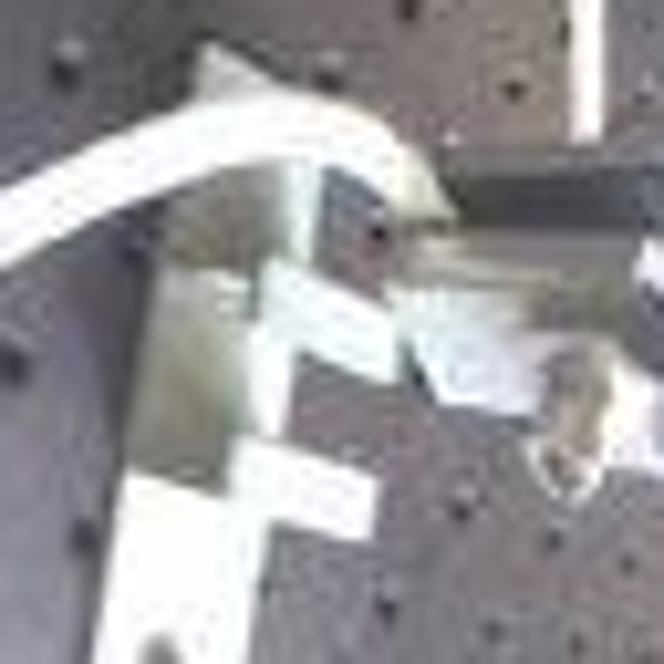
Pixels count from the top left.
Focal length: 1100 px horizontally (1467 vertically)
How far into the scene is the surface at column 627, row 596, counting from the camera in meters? 0.271
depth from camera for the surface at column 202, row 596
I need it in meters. 0.178
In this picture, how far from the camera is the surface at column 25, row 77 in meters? 0.158
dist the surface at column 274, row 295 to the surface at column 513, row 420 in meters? 0.098
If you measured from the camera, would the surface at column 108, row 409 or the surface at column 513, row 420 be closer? surface at column 108, row 409
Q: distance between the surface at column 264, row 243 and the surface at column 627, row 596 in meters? 0.137
